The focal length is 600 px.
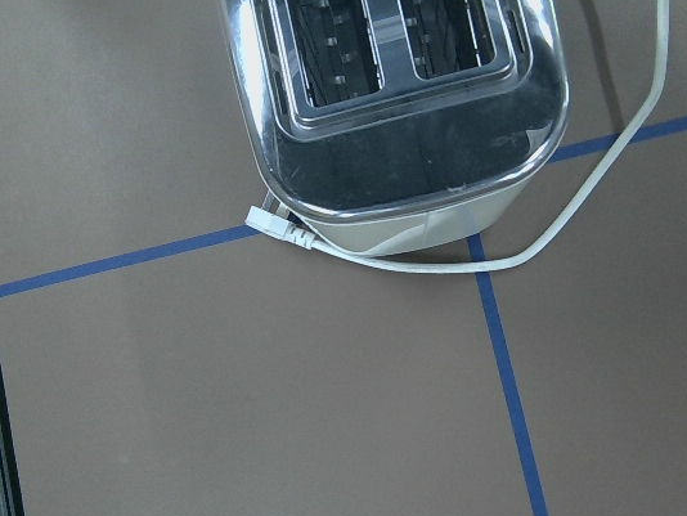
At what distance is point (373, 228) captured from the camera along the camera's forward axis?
0.322 m

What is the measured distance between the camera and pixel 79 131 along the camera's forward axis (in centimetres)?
49.5

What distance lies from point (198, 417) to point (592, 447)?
290mm

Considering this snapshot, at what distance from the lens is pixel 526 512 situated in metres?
0.421

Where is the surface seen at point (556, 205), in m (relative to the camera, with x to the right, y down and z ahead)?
(0.155, -0.038, 0.441)

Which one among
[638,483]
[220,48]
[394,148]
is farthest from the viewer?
[220,48]

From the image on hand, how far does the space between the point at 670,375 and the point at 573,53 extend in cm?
24.3

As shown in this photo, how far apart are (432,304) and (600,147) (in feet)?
0.543

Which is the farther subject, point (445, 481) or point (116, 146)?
point (116, 146)

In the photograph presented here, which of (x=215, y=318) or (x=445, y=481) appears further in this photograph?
(x=215, y=318)

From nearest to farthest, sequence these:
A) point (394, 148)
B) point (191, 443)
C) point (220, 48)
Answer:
1. point (394, 148)
2. point (191, 443)
3. point (220, 48)

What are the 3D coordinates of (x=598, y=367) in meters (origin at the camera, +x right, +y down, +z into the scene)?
(0.181, 0.078, 0.426)

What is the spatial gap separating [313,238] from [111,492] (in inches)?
10.05

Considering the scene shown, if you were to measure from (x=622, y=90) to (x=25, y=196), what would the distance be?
0.477m

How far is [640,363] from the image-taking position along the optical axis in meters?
0.423

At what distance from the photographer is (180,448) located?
0.456 metres

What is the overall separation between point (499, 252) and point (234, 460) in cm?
25.4

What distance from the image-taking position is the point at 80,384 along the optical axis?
0.471 meters

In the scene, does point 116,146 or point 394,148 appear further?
point 116,146

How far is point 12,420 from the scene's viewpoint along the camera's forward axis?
0.475 meters

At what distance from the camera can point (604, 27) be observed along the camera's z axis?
45.1cm

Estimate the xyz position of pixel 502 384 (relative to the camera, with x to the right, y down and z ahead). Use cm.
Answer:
(11.5, 9.1, 43.3)

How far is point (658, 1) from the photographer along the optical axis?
43.0 cm
